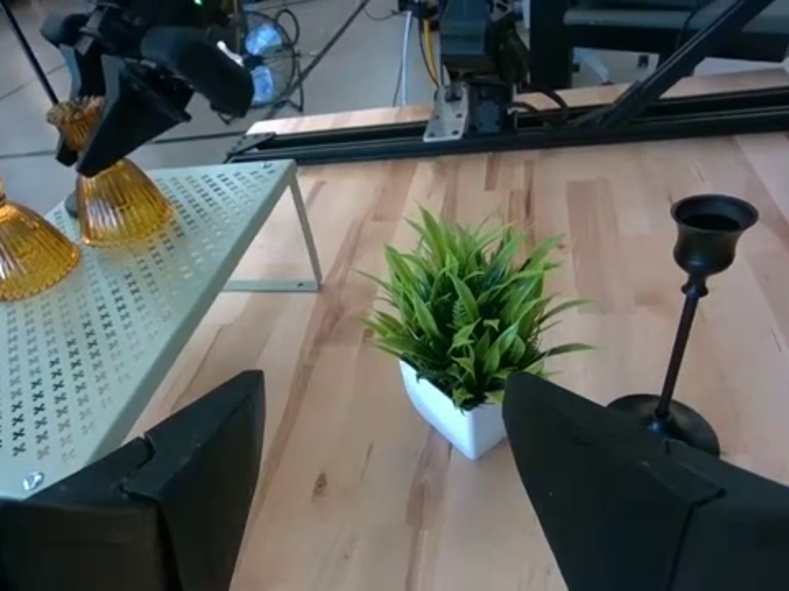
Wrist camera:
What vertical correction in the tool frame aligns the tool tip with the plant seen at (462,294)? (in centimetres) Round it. 4 down
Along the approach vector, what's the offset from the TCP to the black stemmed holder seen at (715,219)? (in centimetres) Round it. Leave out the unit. 14
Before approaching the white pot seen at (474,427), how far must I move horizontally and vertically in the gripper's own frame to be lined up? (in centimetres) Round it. 7 right, 12 down
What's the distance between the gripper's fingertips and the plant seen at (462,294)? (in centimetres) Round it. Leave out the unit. 18
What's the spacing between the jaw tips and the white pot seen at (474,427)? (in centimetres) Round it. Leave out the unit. 23
